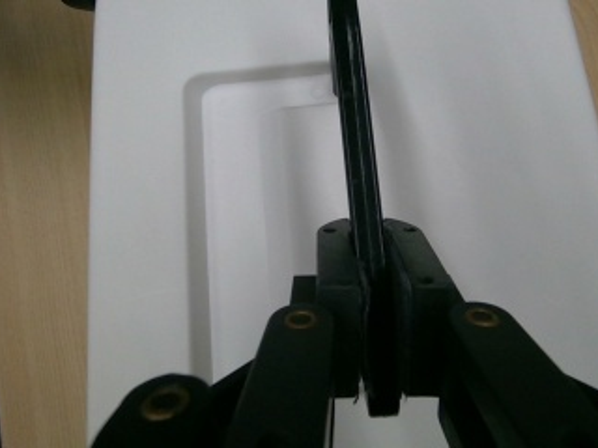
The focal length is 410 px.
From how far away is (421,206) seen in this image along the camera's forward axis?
0.466 ft

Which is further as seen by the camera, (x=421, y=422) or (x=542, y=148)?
(x=542, y=148)

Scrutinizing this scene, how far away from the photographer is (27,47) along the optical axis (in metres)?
0.325

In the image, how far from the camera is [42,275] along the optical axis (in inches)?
11.37

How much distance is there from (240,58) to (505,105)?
105 mm

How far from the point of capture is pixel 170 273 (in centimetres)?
13.2

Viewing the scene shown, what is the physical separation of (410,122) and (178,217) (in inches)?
3.60

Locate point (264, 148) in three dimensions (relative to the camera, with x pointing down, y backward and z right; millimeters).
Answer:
(-29, -156, -13)

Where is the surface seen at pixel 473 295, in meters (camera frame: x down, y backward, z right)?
(0.023, -0.124, 0.055)

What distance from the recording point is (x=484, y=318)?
0.068 metres

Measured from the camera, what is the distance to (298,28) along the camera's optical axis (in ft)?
0.541

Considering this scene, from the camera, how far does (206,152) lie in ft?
0.520

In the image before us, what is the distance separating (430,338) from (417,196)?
79mm

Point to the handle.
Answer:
(357, 159)

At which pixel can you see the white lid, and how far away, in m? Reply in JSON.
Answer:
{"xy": [498, 187], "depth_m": 0.136}

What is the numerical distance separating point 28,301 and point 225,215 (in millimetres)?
215

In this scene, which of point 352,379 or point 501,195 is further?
point 501,195

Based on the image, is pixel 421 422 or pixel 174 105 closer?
pixel 421 422

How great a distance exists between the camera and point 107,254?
13.5 cm
